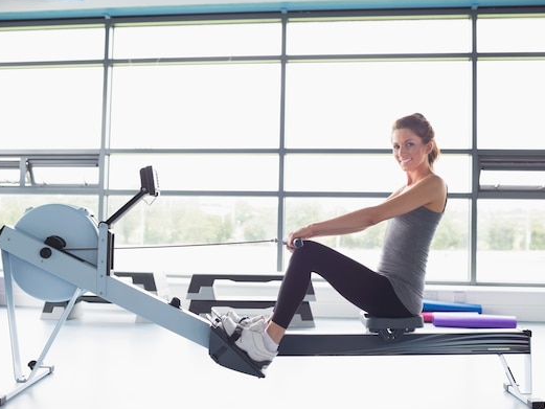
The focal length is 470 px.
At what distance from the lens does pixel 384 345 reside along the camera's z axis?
6.83 ft

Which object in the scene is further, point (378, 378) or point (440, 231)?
point (440, 231)

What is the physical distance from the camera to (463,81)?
470 centimetres

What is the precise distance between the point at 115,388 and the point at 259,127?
3.10 metres

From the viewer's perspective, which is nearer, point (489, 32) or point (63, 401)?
point (63, 401)

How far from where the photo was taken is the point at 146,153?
490 cm

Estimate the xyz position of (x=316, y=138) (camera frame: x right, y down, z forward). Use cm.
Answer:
(44, -67, 480)

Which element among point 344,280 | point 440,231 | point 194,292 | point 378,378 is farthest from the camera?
point 440,231

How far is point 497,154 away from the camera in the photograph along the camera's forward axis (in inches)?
181

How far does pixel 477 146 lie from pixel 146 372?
12.0 ft

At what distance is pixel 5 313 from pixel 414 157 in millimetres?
3974

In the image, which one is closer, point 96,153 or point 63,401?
point 63,401

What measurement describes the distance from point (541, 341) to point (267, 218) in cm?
258

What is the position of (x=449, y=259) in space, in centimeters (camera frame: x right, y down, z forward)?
(176, 55, 473)

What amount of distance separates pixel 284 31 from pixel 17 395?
3.93 m

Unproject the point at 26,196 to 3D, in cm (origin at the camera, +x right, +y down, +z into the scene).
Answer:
(-268, -9, 515)

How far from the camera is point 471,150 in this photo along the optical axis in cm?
461

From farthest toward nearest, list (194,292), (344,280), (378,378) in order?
(194,292), (378,378), (344,280)

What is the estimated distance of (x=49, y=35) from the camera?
521 cm

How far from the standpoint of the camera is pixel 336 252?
6.61ft

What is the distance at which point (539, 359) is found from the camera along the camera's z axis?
3.12m

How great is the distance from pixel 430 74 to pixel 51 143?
402cm

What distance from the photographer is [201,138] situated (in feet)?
16.0
